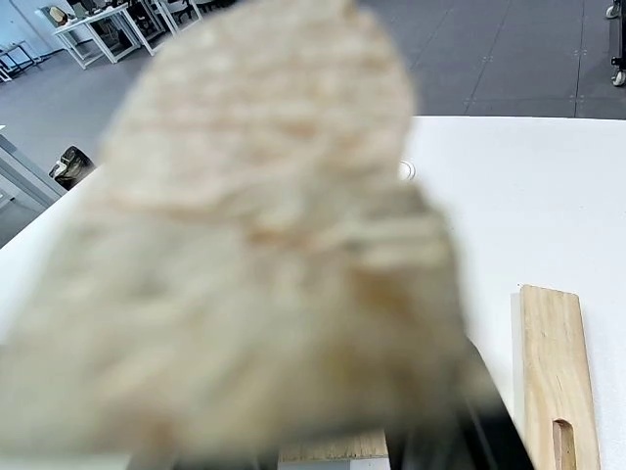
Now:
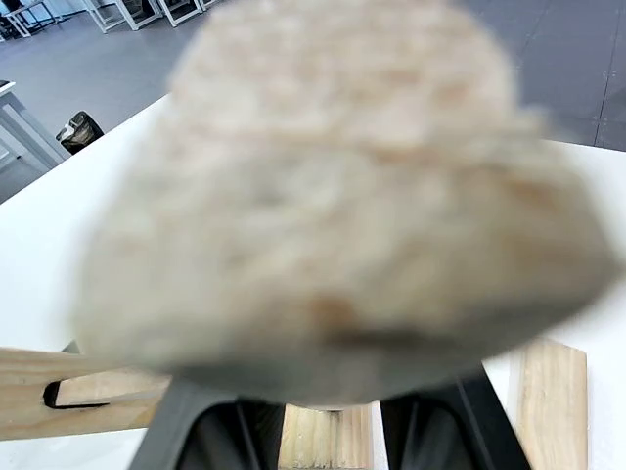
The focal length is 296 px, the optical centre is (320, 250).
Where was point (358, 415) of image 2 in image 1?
hidden
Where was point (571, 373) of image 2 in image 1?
[566, 314]
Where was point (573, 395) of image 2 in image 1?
[570, 332]
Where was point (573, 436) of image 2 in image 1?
[575, 367]
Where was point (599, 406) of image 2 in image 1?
[595, 339]
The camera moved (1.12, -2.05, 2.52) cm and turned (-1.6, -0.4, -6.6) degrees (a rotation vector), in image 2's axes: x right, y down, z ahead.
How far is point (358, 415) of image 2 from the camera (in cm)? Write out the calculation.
Match in image 1: hidden, so can't triangulate
Estimated depth ≈ 22.1 cm
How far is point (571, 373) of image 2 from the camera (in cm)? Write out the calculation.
Match in image 1: (566, 314)
Lens distortion: small
With the camera's turn undone = (566, 314) rotated by (1.6, 0.4, 6.6) degrees = (559, 334)
Disparity in y = 334 - 373 = -39 px
Pixels from centre = 334 - 250 = 84 px
Depth = (focal length × move down - pixels from centre × move ahead) / disparity = (296 × (-2.05) - 84 × 2.52) / (-39) = (-606.8 - 211.68) / (-39) = -818.48 / (-39) = 21.0 cm
